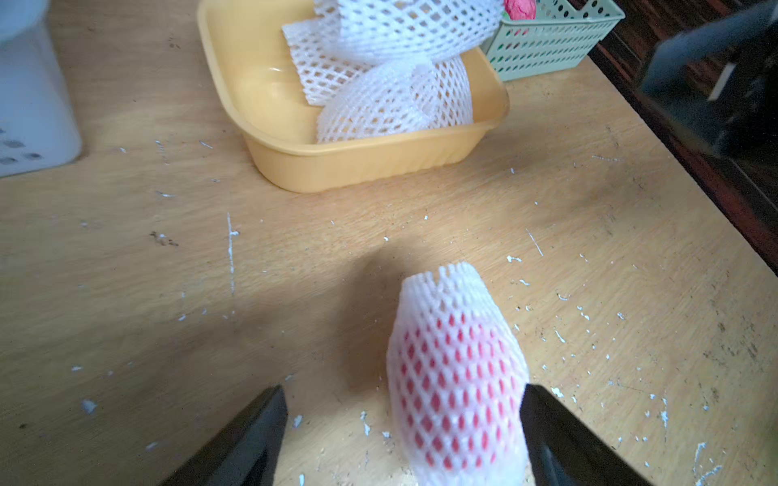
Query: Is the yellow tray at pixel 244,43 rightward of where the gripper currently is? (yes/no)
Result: no
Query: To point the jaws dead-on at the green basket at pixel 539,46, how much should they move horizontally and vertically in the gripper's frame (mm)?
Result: 182 mm to the right / 145 mm up
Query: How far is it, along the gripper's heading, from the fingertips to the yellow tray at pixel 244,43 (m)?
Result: 0.213 m
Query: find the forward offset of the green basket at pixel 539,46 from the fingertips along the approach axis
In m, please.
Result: 0.363 m
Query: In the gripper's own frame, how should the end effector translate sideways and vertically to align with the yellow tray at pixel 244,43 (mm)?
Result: 129 mm to the left / 127 mm up
